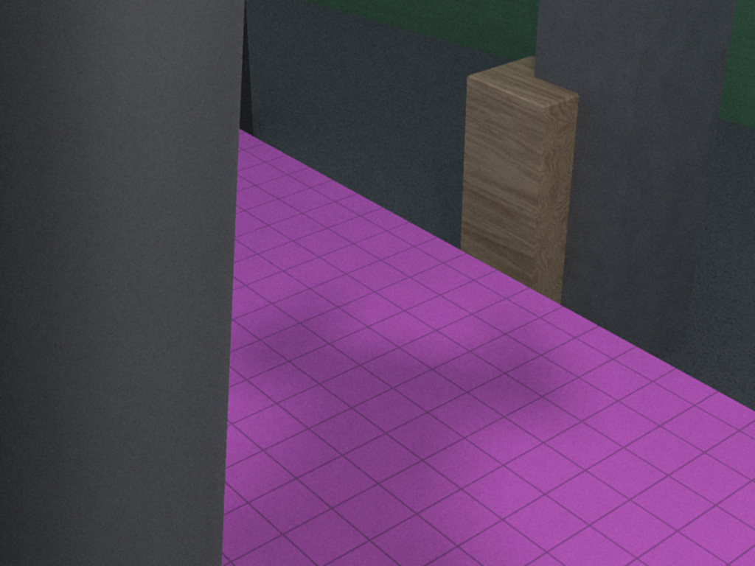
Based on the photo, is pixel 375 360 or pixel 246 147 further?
pixel 246 147

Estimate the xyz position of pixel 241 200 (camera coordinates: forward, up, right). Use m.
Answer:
(1.055, 0.072, -0.118)

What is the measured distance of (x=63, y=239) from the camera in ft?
0.784

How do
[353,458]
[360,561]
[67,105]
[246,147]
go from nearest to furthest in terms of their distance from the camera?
[67,105] < [360,561] < [353,458] < [246,147]

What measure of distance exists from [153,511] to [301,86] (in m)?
3.626

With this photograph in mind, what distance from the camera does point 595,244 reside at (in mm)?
2314

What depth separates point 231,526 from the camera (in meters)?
0.696

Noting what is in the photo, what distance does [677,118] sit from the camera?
2228 mm

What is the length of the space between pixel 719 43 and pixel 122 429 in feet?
6.986

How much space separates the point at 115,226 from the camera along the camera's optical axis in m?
0.240

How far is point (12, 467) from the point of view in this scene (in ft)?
0.850

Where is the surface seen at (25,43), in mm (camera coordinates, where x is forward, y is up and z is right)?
(226, 44, -65)

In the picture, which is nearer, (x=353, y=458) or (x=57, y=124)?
(x=57, y=124)

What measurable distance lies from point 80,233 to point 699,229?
230.2cm

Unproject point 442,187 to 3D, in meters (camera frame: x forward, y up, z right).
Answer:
(3.200, 0.250, 0.169)

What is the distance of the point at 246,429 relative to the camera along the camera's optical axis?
0.774m

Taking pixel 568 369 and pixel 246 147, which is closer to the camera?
pixel 568 369

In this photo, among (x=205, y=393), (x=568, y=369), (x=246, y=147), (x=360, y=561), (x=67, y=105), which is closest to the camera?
(x=67, y=105)

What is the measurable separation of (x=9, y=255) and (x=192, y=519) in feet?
0.243

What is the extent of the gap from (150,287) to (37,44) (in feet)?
0.172

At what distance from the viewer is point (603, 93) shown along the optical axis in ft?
7.134

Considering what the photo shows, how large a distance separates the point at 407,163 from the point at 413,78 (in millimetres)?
647

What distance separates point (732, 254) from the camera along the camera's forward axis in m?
2.887
